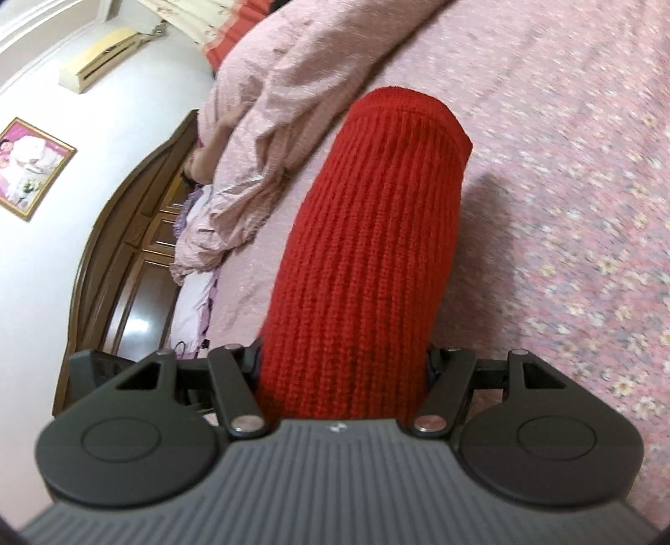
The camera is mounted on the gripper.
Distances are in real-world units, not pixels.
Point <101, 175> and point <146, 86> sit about ninety-two centimetres from each other.
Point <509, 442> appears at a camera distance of five centimetres.
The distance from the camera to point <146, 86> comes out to one hundred seventy-nine centimetres.
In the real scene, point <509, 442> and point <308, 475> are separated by four centimetres, point to point.
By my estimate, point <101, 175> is one hundred forty-one centimetres from the camera.
